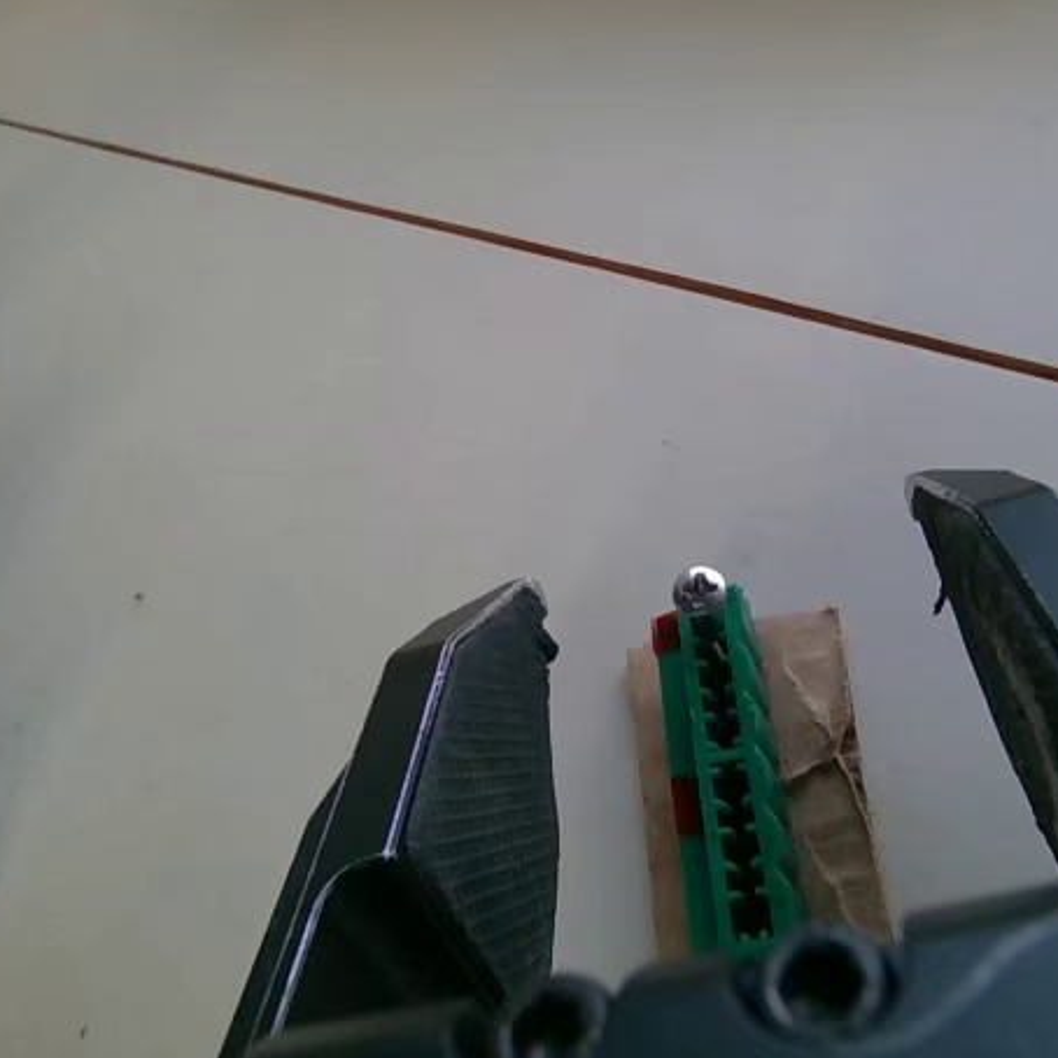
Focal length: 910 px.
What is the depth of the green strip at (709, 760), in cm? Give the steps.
Real size: about 1.2 cm
Endpoints: (669, 765), (776, 753)
Size in the image = sqrt((776 - 669)^2 + (765 - 753)^2) = 108 px
Distance = focal length * real size / size in the image = 910 * 1.2 / 108 = 10.1 cm
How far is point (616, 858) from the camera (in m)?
0.102
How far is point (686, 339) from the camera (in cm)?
14.6
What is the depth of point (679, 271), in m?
0.155
